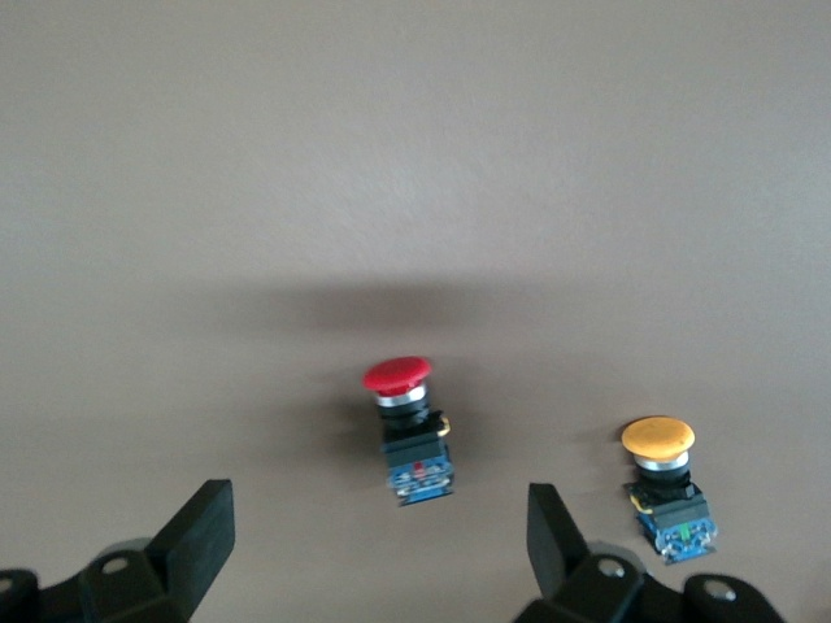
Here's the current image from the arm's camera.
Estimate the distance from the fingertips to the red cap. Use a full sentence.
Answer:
Measured at the fingertips, my distance to the red cap is 11.8 centimeters.
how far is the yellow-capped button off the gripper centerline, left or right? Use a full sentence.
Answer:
Measured sideways from the fingers, the position of the yellow-capped button is 15.3 centimeters to the right.
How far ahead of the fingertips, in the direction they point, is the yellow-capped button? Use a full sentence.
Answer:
For the fingertips to be even with the yellow-capped button, the arm must advance 12.5 centimeters.
